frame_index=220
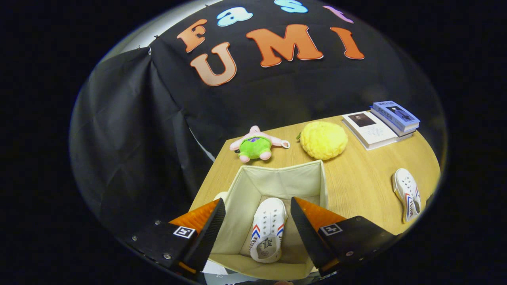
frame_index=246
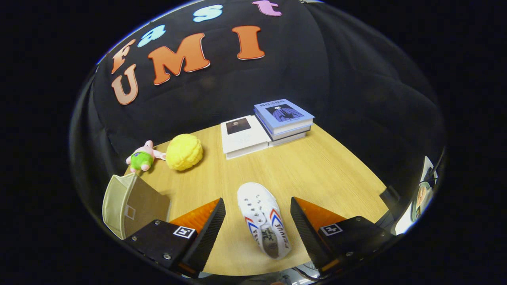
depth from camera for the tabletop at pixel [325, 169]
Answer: 32.3 cm
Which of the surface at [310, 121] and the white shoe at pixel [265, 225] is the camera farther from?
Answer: the surface at [310, 121]
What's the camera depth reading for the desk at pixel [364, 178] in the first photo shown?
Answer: 27.9 cm
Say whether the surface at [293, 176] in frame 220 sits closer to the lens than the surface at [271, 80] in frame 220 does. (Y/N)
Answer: Y
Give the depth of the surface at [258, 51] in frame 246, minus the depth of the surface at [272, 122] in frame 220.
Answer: -28.0 cm
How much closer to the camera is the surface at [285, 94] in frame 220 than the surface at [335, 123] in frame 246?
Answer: 13.8 cm
